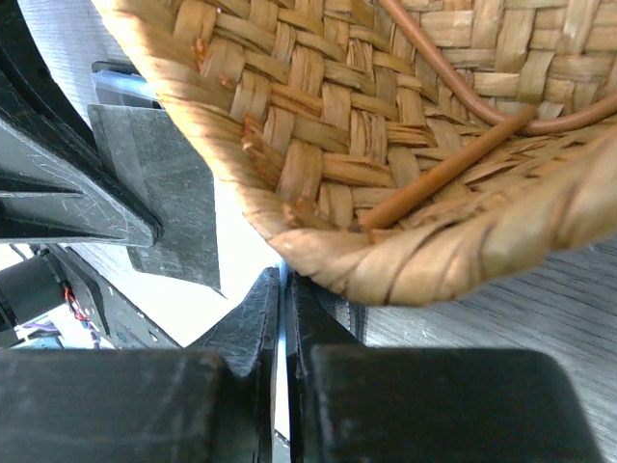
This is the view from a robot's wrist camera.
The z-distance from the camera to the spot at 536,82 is 8.0 centimetres.
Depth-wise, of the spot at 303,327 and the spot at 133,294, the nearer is the spot at 303,327.
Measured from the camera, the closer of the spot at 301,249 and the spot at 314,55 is the spot at 301,249.
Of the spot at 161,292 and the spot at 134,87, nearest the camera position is the spot at 134,87.
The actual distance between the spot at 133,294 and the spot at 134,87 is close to 19.4 centimetres.
